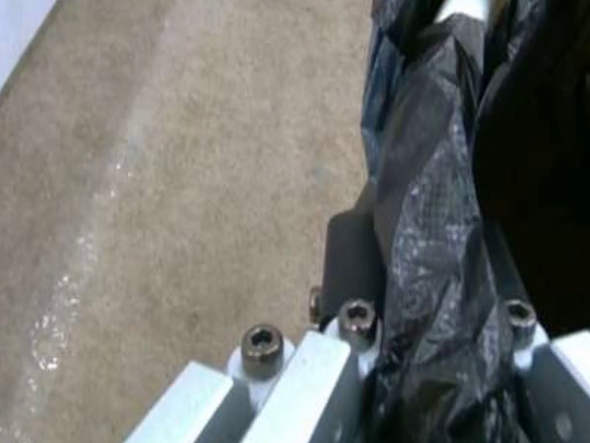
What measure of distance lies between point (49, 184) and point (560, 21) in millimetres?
607

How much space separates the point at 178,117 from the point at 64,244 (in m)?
0.191

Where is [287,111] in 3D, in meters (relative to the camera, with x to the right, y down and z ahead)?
(-0.008, -0.122, 0.710)

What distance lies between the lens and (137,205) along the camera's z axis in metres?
0.607

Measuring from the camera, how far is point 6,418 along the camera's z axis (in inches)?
19.17

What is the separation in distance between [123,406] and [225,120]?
1.031ft

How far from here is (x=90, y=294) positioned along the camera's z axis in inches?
21.69

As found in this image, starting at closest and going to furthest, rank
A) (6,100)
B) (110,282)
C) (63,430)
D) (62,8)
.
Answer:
(63,430) < (110,282) < (6,100) < (62,8)

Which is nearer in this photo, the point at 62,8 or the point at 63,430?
the point at 63,430

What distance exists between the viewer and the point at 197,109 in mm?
690

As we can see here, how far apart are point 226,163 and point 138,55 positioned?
196mm

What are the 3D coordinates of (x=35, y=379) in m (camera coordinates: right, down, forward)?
(-0.249, 0.115, 0.505)

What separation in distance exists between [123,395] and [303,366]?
464 mm

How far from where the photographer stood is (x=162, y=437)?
0.266 ft

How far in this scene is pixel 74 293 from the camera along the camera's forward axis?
54.9cm

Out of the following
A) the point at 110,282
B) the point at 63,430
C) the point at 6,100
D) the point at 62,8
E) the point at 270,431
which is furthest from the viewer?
the point at 62,8

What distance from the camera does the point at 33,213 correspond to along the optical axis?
588 millimetres

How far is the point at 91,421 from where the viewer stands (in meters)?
0.492

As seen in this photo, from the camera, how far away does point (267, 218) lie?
0.621 meters

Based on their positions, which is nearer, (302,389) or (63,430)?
(302,389)

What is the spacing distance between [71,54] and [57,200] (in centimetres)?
19.5

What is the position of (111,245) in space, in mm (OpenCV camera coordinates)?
(-205, 20, 579)

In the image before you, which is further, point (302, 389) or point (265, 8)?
point (265, 8)
